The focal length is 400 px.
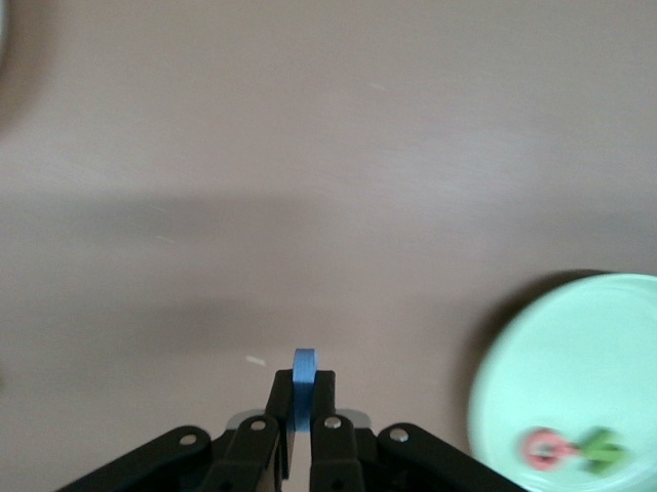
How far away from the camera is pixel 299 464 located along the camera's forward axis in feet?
0.99

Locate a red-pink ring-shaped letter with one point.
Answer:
[544,447]

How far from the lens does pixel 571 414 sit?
30.2cm

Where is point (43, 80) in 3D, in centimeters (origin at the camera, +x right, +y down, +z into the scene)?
(-19.2, -11.2, 26.3)

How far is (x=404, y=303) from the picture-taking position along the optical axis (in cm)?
29.1

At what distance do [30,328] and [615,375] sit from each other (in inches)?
17.07

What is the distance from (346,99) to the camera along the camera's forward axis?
27.2 centimetres

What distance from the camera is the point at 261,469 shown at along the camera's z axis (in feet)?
0.30

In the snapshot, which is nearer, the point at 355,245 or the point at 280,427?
the point at 280,427

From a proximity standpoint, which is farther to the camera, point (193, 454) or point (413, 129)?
point (413, 129)

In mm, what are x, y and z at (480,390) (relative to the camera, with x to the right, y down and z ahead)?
(106, 101, 279)

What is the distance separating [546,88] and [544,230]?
100 millimetres

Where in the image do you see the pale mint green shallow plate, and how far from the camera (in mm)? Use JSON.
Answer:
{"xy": [575, 359], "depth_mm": 296}

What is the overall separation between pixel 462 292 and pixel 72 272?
0.918ft

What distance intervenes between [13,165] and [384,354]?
0.29 metres

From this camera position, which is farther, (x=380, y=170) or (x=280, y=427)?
(x=380, y=170)

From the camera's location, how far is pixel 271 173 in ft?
0.91

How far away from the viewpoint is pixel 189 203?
0.28 metres

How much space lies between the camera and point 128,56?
26.4 centimetres
